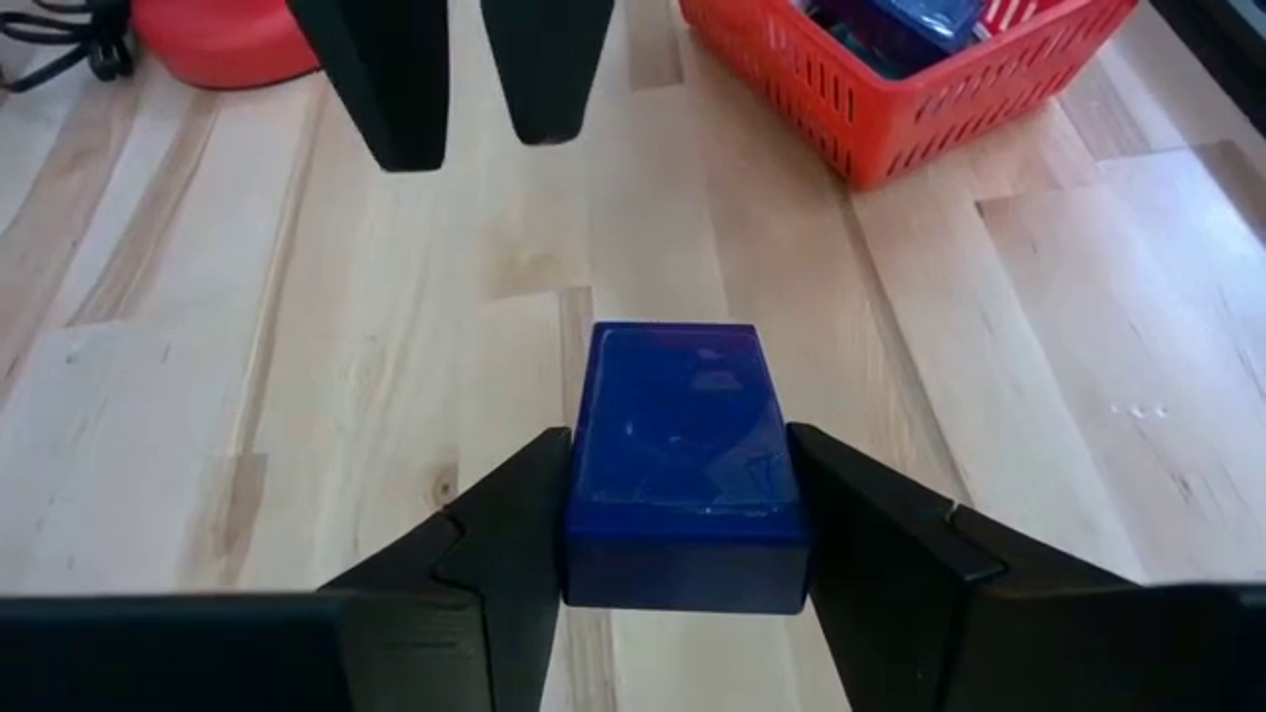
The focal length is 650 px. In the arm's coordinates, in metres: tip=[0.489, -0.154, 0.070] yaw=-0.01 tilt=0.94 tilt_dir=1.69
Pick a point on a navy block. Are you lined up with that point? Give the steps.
Navy block: at (689, 459)
Where the gripper would land if lowered straight down: (691, 460)
Error right in the image ~ 0.001 m
Error up in the image ~ -0.005 m
Image right, in the arm's axes = (cos(yaw), sin(yaw)) = (cos(-0.01), sin(-0.01)) = (1.000, -0.010)
Image up, in the arm's axes = (-sin(yaw), cos(yaw)) = (0.010, 1.000)
Move = error right * image right + error up * image up = 0.001 * (1.000, -0.010) + (-0.005) * (0.010, 1.000) = (0.001, -0.005) m
New position = tip + move = (0.489, -0.154) + (0.001, -0.005) = (0.490, -0.159) m
Length of the move = sqrt(0.001**2 + (-0.005)**2) = 0.005 m
Lined up (within 0.02 m)? 0.005 < 0.02, so yes
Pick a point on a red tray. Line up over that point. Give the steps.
Red tray: at (930, 109)
Where the gripper would land if lowered straight down: (691, 460)
Error right in the image ~ 0.075 m
Error up in the image ~ 0.123 m
Image right, in the arm's axes = (cos(yaw), sin(yaw)) = (cos(-0.01), sin(-0.01)) = (1.000, -0.010)
Image up, in the arm's axes = (-sin(yaw), cos(yaw)) = (0.010, 1.000)
Move = error right * image right + error up * image up = 0.075 * (1.000, -0.010) + 0.123 * (0.010, 1.000) = (0.076, 0.122) m
New position = tip + move = (0.489, -0.154) + (0.076, 0.122) = (0.565, -0.032) m
Length of the move = sqrt(0.076**2 + 0.122**2) = 0.144 m
Already lined up (within 0.02 m)? 0.144 >= 0.02, so no
